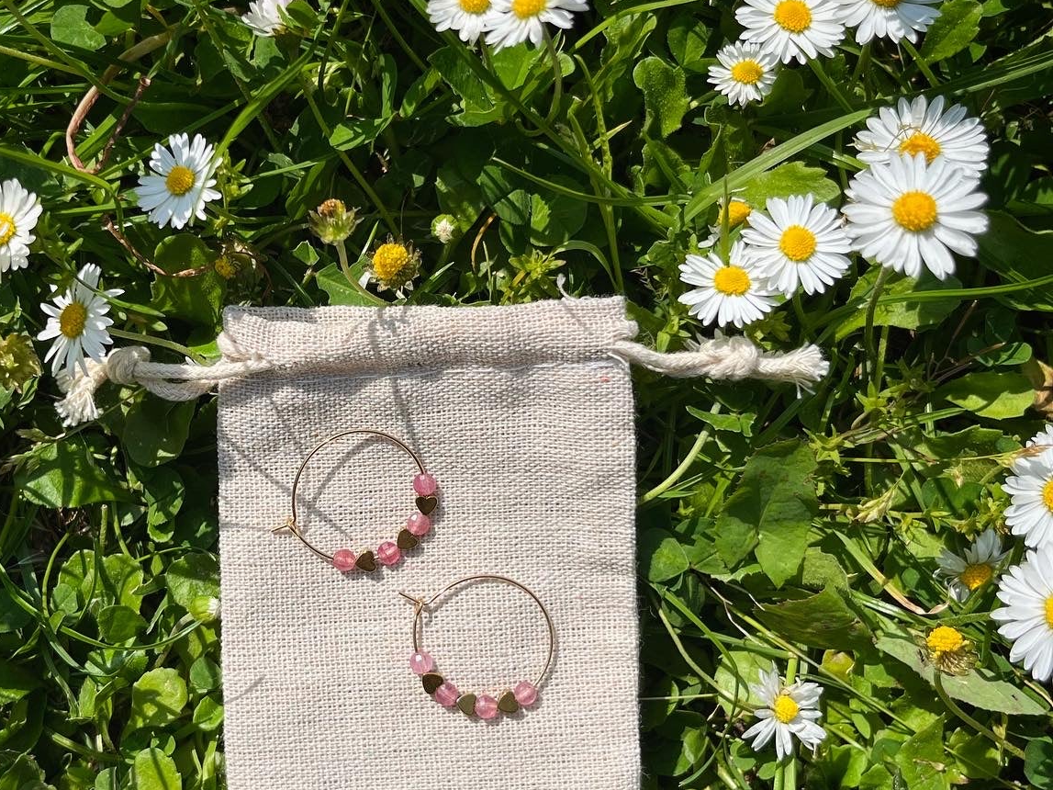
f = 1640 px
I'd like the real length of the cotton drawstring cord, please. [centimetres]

14 centimeters

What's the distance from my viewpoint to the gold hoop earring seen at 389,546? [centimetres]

30 centimeters

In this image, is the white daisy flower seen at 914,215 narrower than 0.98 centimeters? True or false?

false

